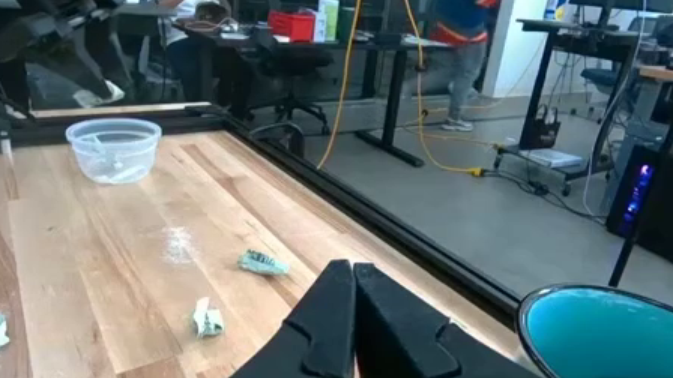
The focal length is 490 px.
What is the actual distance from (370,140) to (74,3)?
3196mm

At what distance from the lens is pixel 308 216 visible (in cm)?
53.2

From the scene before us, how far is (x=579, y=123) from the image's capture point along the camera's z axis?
408.7 centimetres

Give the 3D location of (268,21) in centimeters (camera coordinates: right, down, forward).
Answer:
(-40.1, -97.7, 283.1)

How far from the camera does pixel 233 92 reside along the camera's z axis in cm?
288.3

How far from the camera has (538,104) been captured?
3.50 m

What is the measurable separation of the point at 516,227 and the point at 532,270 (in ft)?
1.43

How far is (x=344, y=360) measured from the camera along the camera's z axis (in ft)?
0.21

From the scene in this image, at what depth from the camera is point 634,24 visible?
2987mm

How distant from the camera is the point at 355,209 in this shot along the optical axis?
54.8cm

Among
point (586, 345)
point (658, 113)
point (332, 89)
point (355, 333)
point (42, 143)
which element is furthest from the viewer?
point (332, 89)

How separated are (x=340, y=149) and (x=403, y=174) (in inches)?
21.46

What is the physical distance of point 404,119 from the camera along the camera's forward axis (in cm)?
401.1

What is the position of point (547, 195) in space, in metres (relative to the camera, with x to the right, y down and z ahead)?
(1.324, 0.044, 3.118)

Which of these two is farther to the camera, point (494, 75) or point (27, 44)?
point (494, 75)

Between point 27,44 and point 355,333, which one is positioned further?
point 27,44

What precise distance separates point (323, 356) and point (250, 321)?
12.19 inches

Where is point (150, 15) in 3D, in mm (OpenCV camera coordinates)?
(-458, -427, 1177)

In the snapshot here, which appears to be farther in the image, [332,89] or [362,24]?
[332,89]

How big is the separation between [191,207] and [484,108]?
14.993 ft

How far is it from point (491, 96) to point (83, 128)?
4850mm

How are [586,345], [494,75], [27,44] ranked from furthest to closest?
[494,75], [27,44], [586,345]

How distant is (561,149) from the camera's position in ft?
11.82
